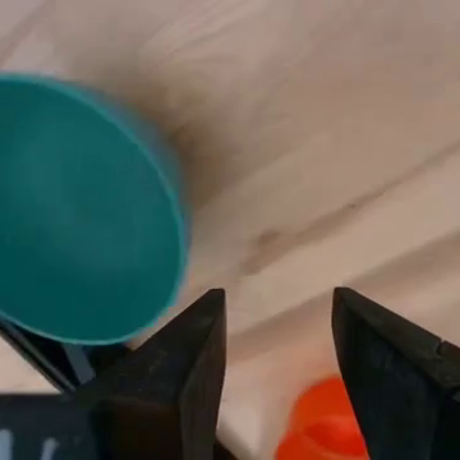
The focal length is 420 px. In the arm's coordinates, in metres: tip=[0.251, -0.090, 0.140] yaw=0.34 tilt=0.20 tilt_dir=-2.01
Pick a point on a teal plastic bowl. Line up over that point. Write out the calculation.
Teal plastic bowl: pixel (51, 208)
Going straight down, the gripper lands at: (297, 147)
Gap right in the picture ~ -0.155 m
Gap up in the picture ~ -0.043 m
Picture right, in the arm's axes = (cos(yaw), sin(yaw)) = (cos(0.34), sin(0.34)) = (0.943, 0.333)
Picture up, in the arm's axes = (-sin(yaw), cos(yaw)) = (-0.333, 0.943)
Move = gap right * picture right + gap up * picture up = -0.155 * (0.943, 0.333) + (-0.043) * (-0.333, 0.943) = (-0.132, -0.092) m
Goal = tip + move = (0.251, -0.090) + (-0.132, -0.092) = (0.119, -0.182) m
Length of the move = sqrt((-0.132)**2 + (-0.092)**2) = 0.161 m
Lined up to begin with (within 0.02 m)? 0.161 >= 0.02, so no
